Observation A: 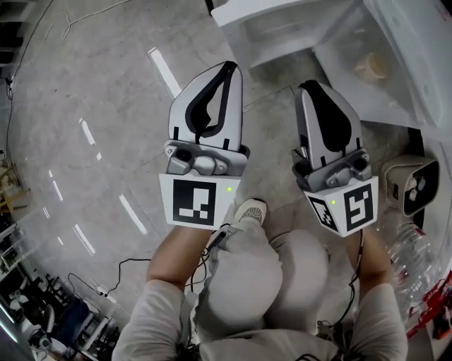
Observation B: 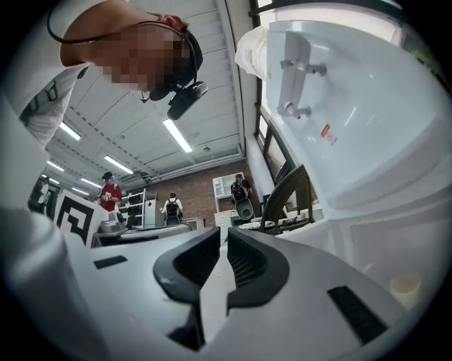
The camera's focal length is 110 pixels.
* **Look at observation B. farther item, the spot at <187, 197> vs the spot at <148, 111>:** spot at <187, 197>
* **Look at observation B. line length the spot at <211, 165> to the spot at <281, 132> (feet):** 8.9
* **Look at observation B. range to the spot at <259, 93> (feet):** 5.5
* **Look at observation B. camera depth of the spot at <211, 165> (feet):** 12.5
